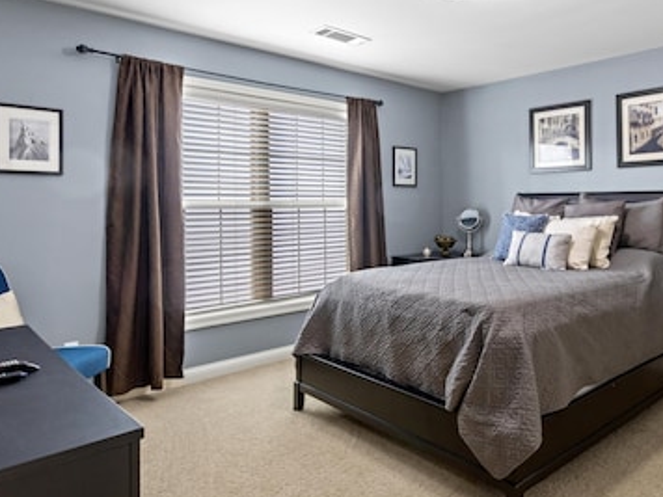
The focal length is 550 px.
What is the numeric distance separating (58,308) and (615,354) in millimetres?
3088

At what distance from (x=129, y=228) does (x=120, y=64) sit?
3.34 feet

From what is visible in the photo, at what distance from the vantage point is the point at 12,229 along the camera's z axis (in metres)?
3.37

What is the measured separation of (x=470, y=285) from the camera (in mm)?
2774

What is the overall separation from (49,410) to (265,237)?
10.1 ft

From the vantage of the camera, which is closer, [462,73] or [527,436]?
[527,436]

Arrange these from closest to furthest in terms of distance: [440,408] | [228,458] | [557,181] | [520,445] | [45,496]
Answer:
[45,496]
[520,445]
[440,408]
[228,458]
[557,181]

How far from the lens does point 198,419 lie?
3.37 meters

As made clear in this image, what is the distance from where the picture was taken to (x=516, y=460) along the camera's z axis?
2.02 metres

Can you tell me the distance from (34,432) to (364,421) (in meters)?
1.94

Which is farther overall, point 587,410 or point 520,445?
point 587,410

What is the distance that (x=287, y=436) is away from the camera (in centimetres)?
306

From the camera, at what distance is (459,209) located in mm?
5263

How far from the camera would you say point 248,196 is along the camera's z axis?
4270 mm

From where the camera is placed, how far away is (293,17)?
3421 mm

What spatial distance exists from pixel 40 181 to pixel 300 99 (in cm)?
188

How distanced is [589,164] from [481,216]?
1189 millimetres

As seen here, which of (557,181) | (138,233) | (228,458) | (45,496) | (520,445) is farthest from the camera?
(557,181)

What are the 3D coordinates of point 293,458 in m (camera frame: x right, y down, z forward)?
(-0.15, 1.01, 2.80)

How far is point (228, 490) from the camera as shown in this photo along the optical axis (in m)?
2.56

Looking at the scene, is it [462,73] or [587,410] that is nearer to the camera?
[587,410]

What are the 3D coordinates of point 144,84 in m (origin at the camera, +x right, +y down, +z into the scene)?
(-1.14, -1.05, 3.66)

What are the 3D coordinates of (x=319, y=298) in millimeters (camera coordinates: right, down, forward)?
(-44, 287, 3304)
